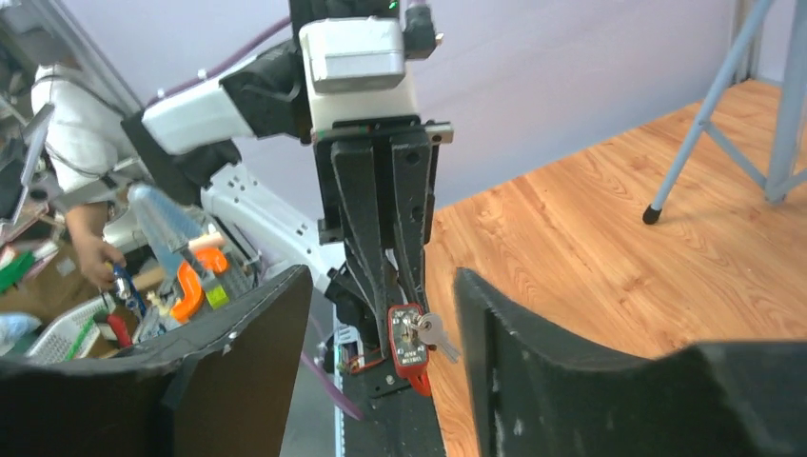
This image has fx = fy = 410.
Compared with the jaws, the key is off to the right.
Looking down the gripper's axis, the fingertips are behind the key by 0.01 m.
